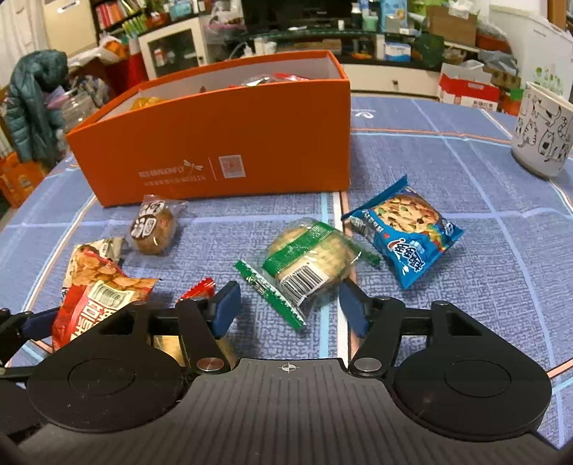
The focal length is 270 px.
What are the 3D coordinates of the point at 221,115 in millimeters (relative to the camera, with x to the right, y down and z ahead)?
(-53, -81, 182)

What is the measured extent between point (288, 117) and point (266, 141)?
0.085 feet

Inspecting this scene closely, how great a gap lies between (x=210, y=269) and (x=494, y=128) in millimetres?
449

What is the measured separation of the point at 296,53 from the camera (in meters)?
0.28

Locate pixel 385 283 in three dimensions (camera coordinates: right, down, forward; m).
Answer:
(0.060, 0.038, 0.163)

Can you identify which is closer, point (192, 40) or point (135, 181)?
point (135, 181)

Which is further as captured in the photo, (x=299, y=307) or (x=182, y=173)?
(x=182, y=173)

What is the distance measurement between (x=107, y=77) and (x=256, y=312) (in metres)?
1.74

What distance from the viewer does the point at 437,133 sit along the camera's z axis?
304 mm

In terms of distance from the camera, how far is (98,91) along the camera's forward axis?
103.8cm

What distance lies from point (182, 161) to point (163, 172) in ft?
0.08

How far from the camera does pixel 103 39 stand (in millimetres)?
1250

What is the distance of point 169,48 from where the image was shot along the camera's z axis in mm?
1305

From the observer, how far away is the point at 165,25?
1.14 meters

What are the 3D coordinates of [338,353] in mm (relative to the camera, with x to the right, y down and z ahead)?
(25, 71, 134)

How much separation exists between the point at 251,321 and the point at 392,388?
4.60 inches

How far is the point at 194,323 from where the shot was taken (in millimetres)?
76

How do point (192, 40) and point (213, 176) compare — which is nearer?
point (213, 176)

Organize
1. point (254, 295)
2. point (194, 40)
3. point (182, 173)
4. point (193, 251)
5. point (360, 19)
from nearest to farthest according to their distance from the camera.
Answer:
1. point (254, 295)
2. point (193, 251)
3. point (182, 173)
4. point (360, 19)
5. point (194, 40)

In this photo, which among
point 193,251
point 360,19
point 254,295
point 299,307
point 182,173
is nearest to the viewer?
point 299,307

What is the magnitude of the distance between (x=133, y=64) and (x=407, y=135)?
173.7cm

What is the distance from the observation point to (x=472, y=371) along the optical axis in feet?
0.15

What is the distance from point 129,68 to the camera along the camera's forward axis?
1.23m
